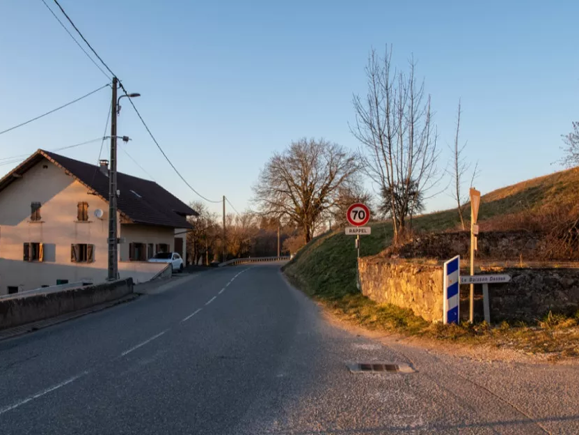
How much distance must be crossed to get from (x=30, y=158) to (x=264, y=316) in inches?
1083

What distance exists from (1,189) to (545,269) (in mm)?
36258

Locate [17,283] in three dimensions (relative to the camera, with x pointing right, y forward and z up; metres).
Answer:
(-19.19, 34.68, -4.63)

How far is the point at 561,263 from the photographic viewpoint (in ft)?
41.2

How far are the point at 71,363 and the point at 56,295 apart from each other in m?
6.64

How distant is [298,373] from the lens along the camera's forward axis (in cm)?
678

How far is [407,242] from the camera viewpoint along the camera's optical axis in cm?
1695

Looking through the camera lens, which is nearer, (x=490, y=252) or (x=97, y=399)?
(x=97, y=399)

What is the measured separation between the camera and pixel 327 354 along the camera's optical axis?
812 centimetres

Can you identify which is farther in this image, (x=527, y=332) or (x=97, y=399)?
(x=527, y=332)

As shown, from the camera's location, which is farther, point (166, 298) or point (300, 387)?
point (166, 298)

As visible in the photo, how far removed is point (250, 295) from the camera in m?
19.2

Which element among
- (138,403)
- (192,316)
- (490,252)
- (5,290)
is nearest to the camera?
(138,403)

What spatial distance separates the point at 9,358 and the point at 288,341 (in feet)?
15.4

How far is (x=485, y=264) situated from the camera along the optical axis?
12176mm

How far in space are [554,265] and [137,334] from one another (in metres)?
9.19

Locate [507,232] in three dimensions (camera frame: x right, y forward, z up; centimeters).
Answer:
(703, 1614, -48)

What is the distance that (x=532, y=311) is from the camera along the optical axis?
9.37 m

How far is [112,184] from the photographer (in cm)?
1875

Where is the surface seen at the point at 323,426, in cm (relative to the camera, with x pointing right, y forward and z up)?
(32, 463, -194)

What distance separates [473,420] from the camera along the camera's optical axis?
479 cm

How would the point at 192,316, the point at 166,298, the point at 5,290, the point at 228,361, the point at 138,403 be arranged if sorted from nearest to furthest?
1. the point at 138,403
2. the point at 228,361
3. the point at 192,316
4. the point at 166,298
5. the point at 5,290

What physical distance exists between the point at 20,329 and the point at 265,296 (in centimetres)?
930
